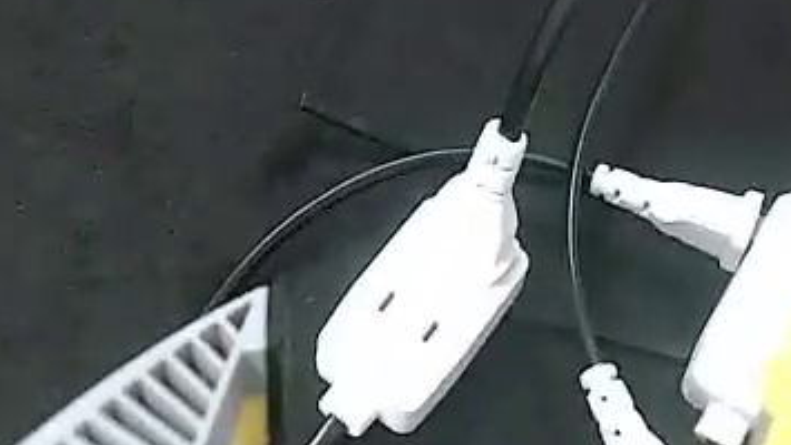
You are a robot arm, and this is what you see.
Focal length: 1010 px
the plug located at x=413, y=319 z-depth (mm) = 227
the plug located at x=413, y=319 end-to-end length (mm) = 62
the plug located at x=413, y=319 breadth (mm) = 30
